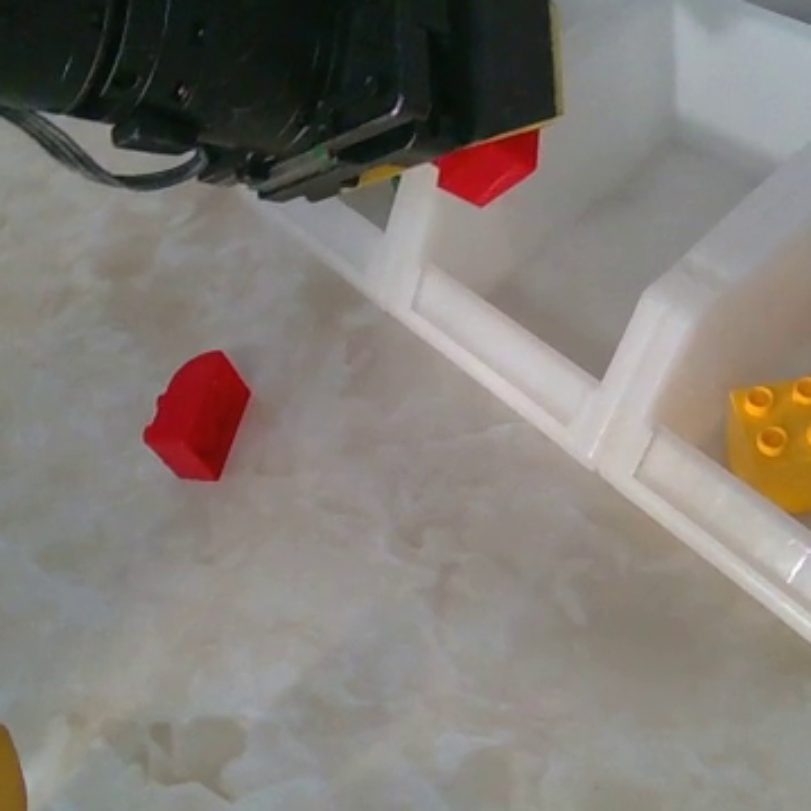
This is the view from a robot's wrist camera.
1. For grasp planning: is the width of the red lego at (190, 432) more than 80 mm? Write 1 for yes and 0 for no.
0
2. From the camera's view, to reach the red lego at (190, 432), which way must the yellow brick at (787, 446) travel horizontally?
left
